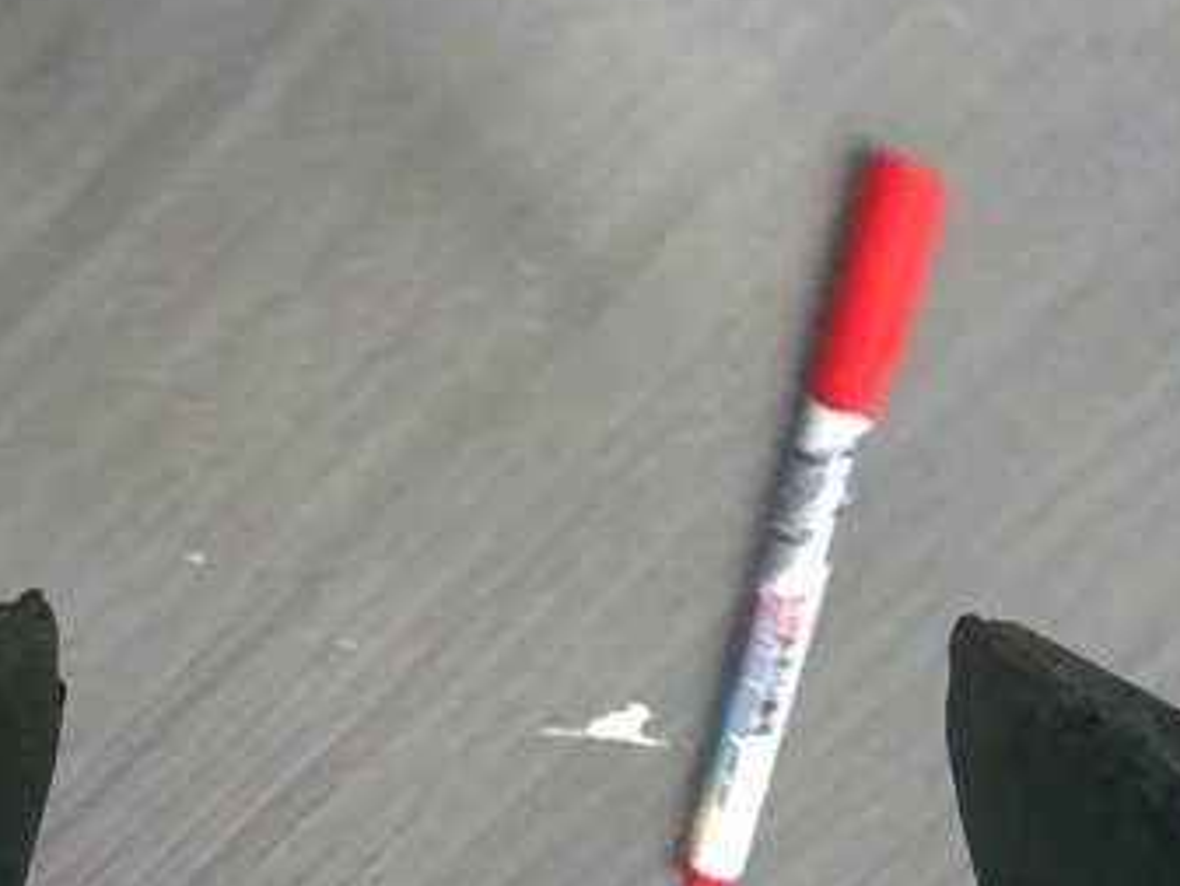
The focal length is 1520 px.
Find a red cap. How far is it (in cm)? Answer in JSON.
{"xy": [901, 194], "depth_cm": 23.6}
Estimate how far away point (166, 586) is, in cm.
25.2
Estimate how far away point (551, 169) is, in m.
0.235
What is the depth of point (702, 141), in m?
0.237
